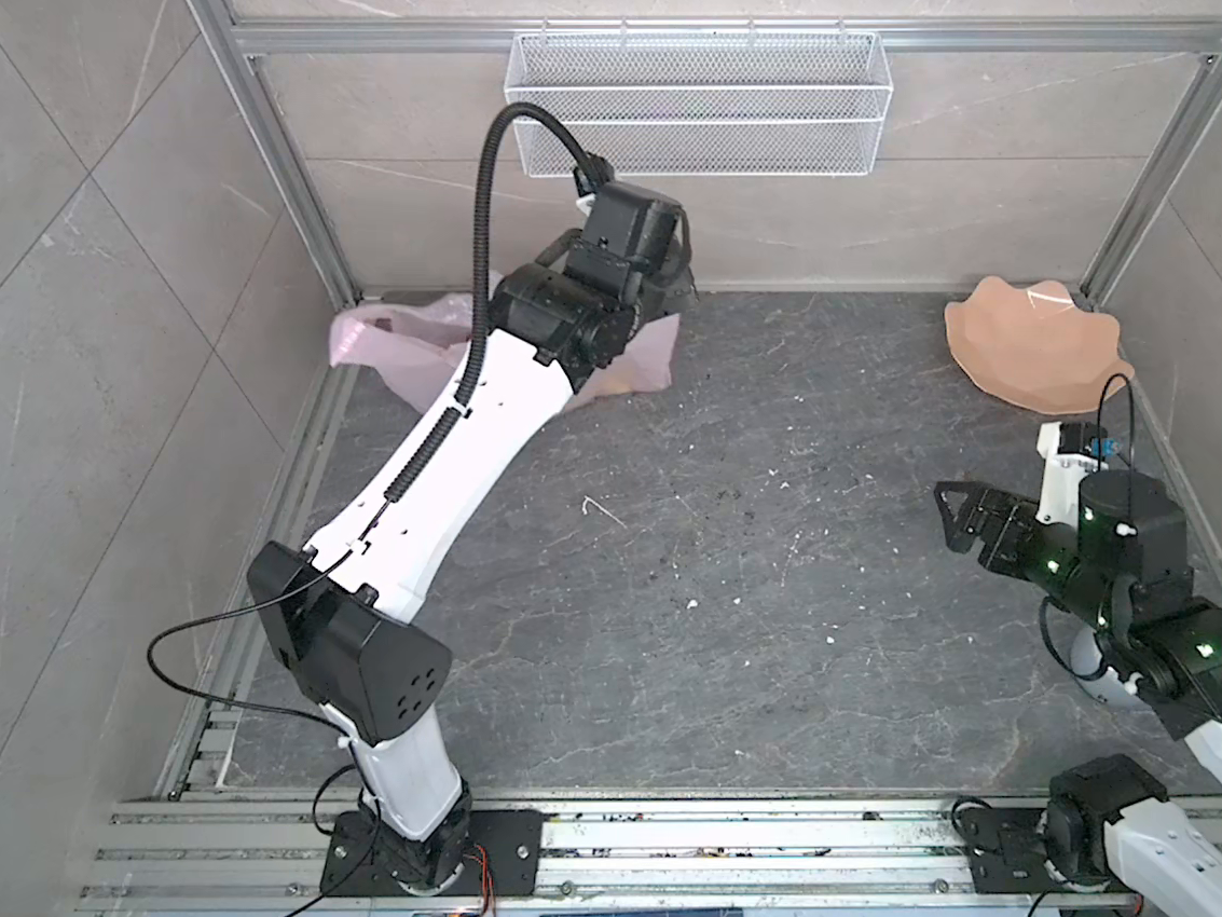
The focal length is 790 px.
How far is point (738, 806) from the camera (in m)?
0.786
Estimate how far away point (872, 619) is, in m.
0.904
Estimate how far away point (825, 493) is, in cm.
100.6
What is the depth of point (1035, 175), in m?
1.104
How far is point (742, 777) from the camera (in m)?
0.797
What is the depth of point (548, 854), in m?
0.762
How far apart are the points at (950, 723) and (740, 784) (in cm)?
23.3
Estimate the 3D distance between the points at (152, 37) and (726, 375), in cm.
77.6
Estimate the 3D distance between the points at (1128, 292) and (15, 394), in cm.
137.8
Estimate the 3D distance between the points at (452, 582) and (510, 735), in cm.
19.5
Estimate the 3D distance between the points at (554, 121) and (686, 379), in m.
0.562
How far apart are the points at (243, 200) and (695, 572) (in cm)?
73.3
